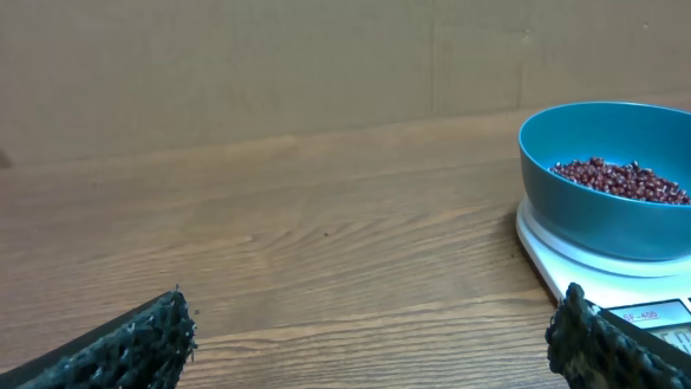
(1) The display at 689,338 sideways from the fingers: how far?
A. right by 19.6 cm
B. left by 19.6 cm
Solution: A
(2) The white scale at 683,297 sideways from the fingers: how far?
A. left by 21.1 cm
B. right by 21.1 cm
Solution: B
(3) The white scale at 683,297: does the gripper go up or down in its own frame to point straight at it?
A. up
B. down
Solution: B
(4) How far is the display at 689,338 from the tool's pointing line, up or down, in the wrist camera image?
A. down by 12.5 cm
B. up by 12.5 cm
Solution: A
